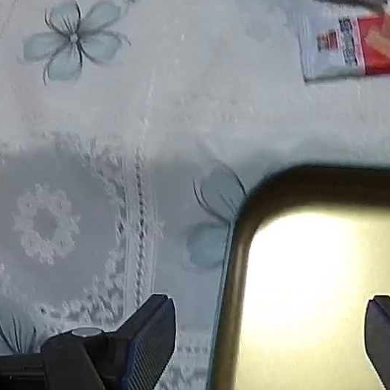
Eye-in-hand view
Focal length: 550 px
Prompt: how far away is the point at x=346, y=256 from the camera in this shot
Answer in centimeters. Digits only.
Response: 26.6

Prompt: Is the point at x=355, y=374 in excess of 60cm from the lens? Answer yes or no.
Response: no

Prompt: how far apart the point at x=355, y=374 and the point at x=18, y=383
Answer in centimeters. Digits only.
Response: 18.7

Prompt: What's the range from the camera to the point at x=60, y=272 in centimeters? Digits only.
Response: 32.5

